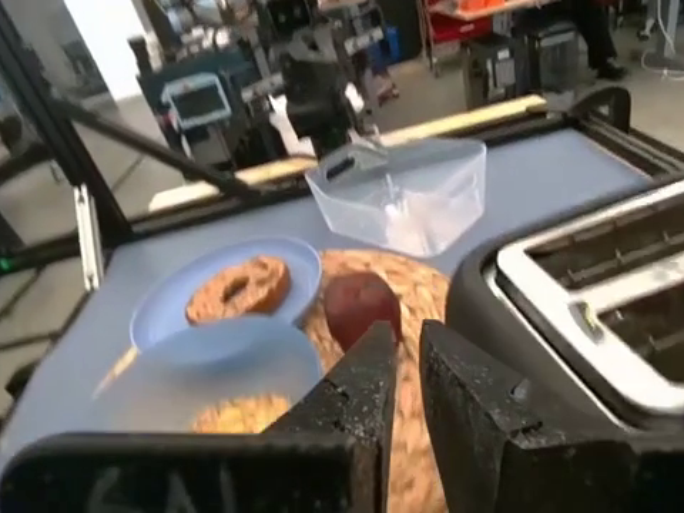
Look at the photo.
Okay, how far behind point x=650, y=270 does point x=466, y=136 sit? 22.3 in more distance.
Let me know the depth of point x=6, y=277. The depth is 29.7 in.
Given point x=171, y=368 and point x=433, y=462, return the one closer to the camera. It looks like point x=433, y=462 is nearer.
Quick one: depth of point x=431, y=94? Roughly 141.7 in.
